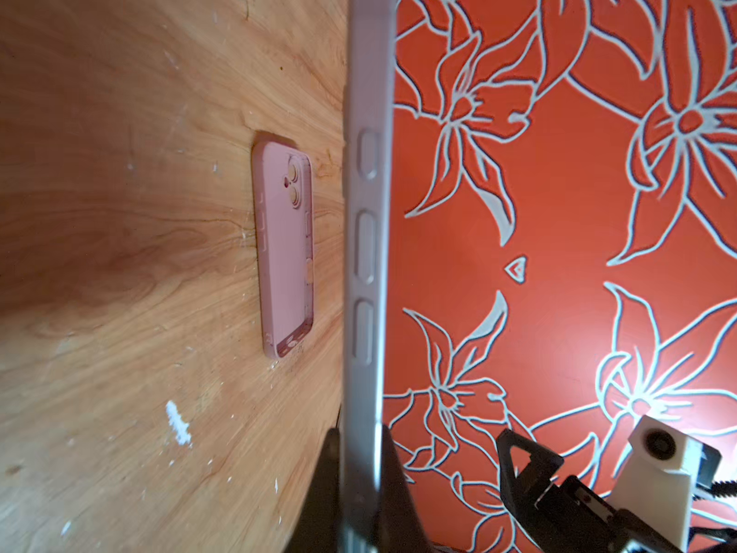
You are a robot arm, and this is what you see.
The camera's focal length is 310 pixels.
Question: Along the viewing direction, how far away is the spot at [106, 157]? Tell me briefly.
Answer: About 4.3 inches from the camera.

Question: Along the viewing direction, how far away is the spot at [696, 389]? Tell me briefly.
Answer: About 20.2 inches from the camera.

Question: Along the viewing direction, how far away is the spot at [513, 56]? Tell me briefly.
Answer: About 18.6 inches from the camera.

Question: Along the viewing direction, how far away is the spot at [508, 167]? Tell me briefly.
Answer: About 19.9 inches from the camera.

